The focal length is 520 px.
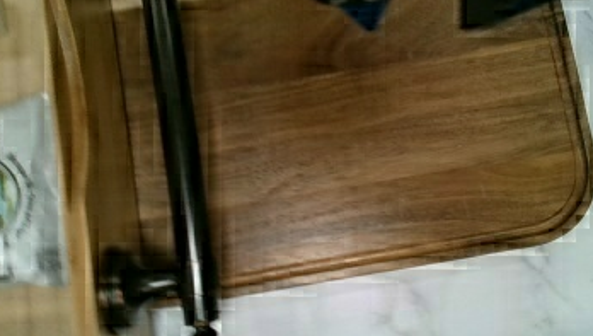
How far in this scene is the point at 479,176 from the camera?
38.0 cm

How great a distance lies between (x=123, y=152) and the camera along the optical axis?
369 mm

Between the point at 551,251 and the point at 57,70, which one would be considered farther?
the point at 551,251

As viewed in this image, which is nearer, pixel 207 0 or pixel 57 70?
pixel 57 70

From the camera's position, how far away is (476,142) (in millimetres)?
382

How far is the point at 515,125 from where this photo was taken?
0.382 meters

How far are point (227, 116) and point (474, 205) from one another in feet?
0.629

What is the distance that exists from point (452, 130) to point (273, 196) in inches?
5.53

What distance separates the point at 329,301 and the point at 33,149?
227 mm

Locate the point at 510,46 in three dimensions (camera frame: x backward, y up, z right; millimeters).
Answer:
(-388, 91, 161)

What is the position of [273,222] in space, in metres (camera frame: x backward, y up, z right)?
(-0.381, -0.039, -0.017)

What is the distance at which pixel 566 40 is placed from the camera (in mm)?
388

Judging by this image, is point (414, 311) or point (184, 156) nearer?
point (184, 156)

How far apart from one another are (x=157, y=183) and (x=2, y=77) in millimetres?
129

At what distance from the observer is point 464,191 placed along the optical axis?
0.379m

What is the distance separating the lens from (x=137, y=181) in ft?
1.259

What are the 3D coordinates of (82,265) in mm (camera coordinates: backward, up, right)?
(-283, -51, -112)

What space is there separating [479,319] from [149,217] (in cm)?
25.1

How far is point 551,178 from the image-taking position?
1.244ft

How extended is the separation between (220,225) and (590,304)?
10.86 inches

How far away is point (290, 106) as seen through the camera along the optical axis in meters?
0.388
